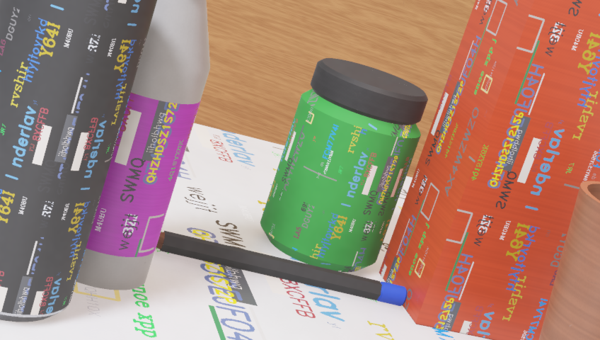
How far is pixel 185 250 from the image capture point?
1.837 feet

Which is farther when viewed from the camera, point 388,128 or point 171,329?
point 388,128

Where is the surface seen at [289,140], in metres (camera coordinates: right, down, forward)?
(-0.005, -0.015, 0.612)

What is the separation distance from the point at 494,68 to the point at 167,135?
0.16m

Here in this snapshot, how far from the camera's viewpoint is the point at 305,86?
10.718 feet

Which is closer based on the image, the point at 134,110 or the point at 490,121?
the point at 134,110

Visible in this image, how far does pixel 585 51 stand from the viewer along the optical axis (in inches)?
21.63

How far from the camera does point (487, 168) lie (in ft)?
1.83

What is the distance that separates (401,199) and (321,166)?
8.00 inches

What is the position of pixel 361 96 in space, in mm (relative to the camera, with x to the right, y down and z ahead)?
(29, -35, 584)

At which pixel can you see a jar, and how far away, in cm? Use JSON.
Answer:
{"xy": [343, 166], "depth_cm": 59.0}

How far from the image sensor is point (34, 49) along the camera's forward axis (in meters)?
0.41

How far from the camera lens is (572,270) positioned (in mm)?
503

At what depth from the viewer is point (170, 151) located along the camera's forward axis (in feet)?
1.61

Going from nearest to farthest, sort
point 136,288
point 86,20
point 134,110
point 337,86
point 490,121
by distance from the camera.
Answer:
point 86,20 → point 134,110 → point 136,288 → point 490,121 → point 337,86

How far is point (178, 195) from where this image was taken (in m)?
0.65

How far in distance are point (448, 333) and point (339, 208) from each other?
3.12 inches

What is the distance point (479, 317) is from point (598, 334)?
0.309ft
